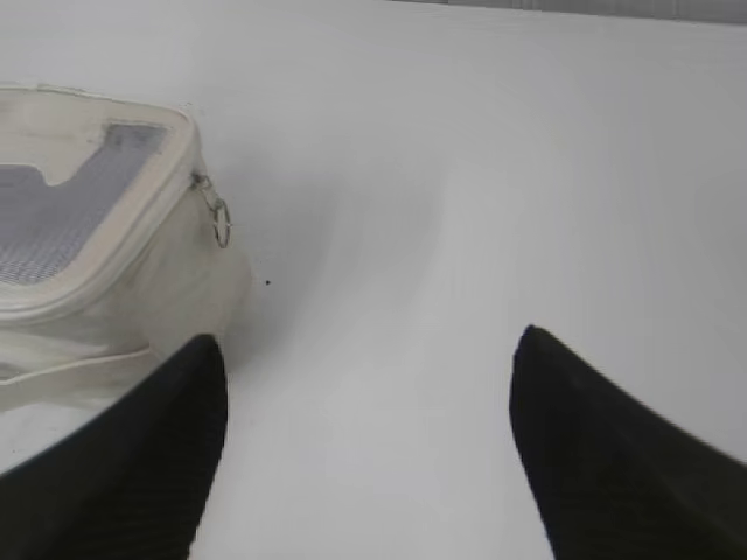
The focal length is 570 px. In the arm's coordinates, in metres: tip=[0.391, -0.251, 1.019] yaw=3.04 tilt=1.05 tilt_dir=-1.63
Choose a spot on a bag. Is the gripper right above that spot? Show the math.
Bag: at (106, 268)
Where the gripper would land: (397, 556)
Gap right in the picture ≈ -0.122 m
Gap up in the picture ≈ 0.097 m
Picture right, in the arm's axes = (cos(yaw), sin(yaw)) = (cos(3.04), sin(3.04)) = (-0.995, 0.101)
Picture up, in the arm's axes = (-sin(yaw), cos(yaw)) = (-0.101, -0.995)
Move = gap right * picture right + gap up * picture up = -0.122 * (-0.995, 0.101) + 0.097 * (-0.101, -0.995) = (0.112, -0.109) m
New position = tip + move = (0.391, -0.251) + (0.112, -0.109) = (0.503, -0.360) m
Length of the move = sqrt(0.112^2 + (-0.109)^2) = 0.156 m
Lined up (within 0.02 m)? 0.156 >= 0.02, so no
